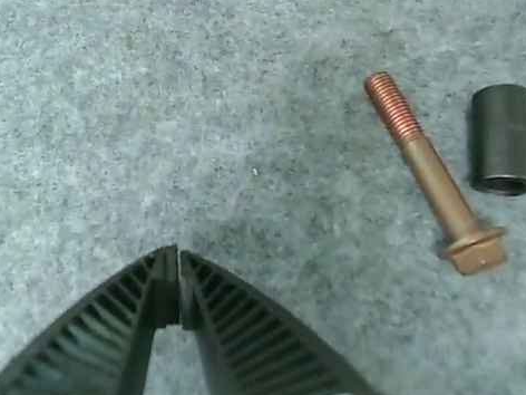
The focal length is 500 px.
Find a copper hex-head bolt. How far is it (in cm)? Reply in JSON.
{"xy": [474, 248], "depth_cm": 15.1}
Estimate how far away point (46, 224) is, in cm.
17.3
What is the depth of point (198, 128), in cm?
18.4
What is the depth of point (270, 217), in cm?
17.2
